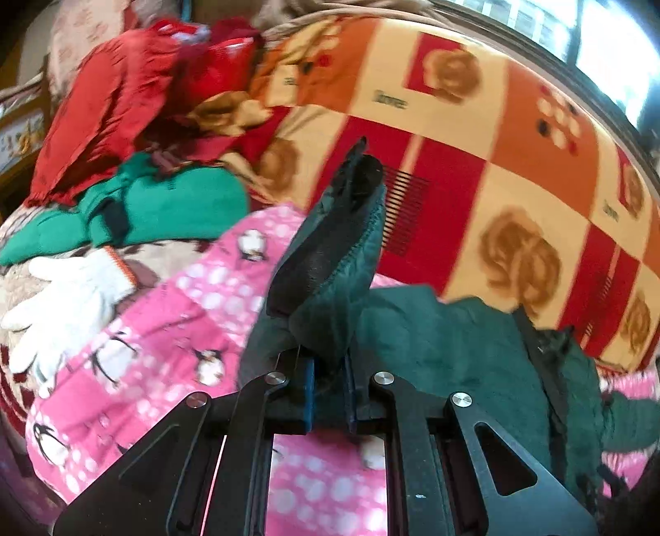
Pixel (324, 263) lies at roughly 7.7 cm from the camera.
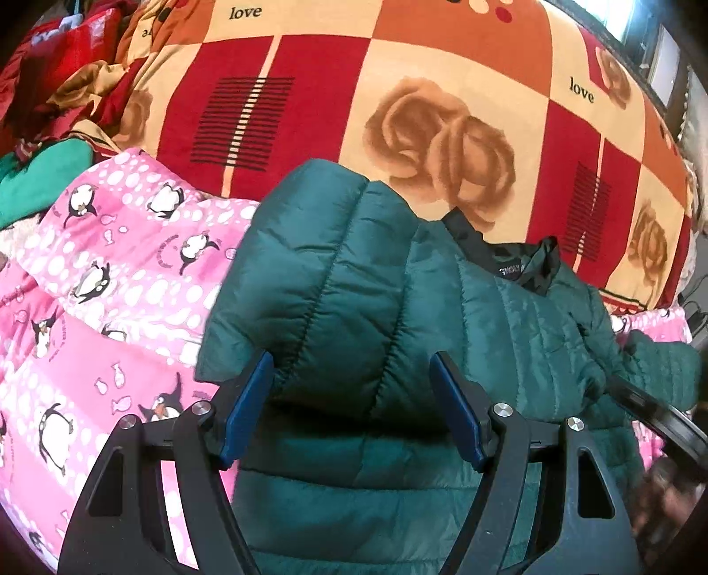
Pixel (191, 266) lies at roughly 21.3 cm from the camera.
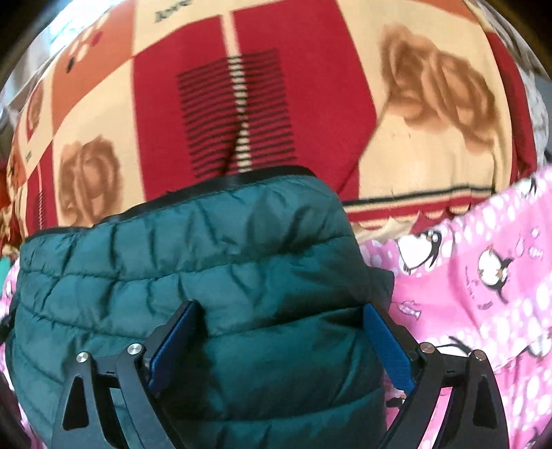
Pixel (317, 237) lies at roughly 11.9 cm from the camera.
